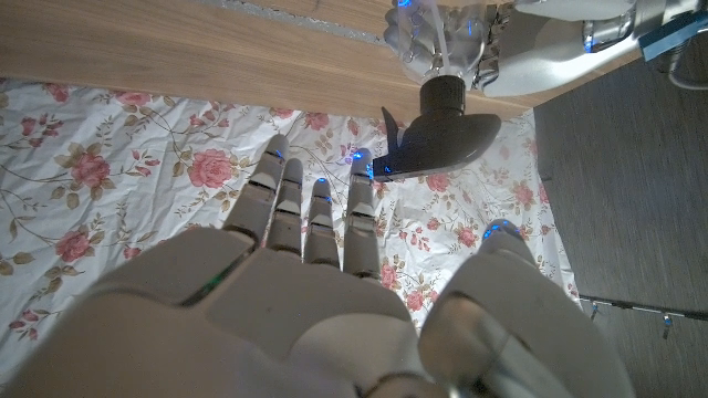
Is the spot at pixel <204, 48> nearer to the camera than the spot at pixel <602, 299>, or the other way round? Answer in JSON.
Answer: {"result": "spot at pixel <204, 48>"}
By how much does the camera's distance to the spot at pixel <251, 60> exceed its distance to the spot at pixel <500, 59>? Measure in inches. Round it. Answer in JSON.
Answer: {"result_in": 9}
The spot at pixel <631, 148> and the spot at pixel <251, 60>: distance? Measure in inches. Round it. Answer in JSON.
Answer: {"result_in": 78}
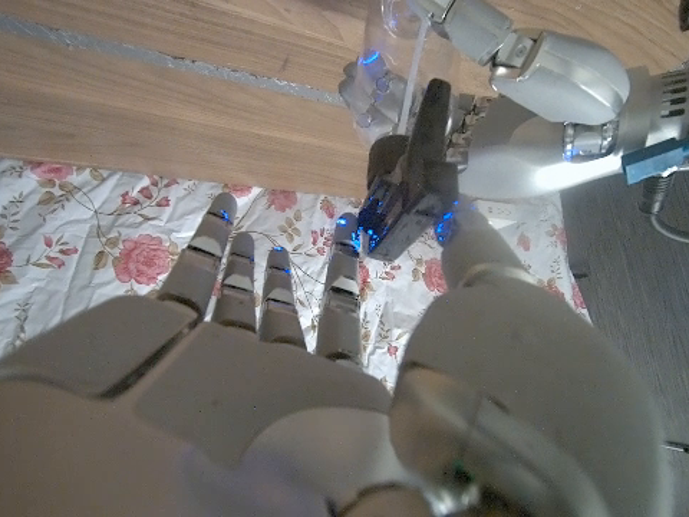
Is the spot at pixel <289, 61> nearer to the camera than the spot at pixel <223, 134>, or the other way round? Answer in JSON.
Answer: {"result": "spot at pixel <289, 61>"}
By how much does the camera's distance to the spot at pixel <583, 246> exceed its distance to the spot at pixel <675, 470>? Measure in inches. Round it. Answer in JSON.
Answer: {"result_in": 15}
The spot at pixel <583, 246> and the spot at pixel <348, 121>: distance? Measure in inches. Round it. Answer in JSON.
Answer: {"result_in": 74}
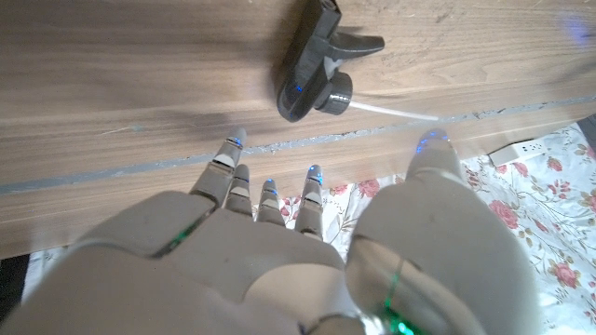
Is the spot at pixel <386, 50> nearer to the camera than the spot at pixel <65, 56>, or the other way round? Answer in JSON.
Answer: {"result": "spot at pixel <65, 56>"}
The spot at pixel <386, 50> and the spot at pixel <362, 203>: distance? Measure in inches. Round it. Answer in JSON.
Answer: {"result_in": 17}
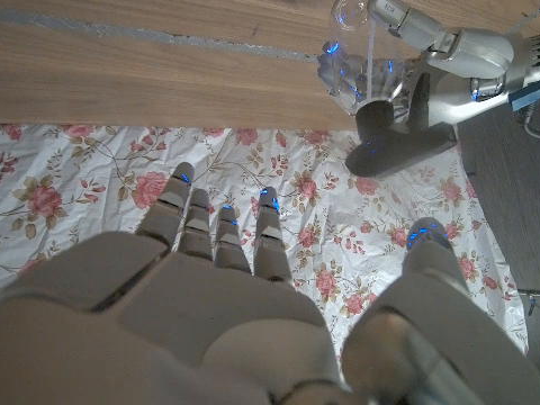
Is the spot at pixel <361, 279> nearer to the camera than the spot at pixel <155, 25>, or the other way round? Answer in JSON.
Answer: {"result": "spot at pixel <155, 25>"}
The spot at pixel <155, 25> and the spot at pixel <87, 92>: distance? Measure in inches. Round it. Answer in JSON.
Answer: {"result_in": 8}
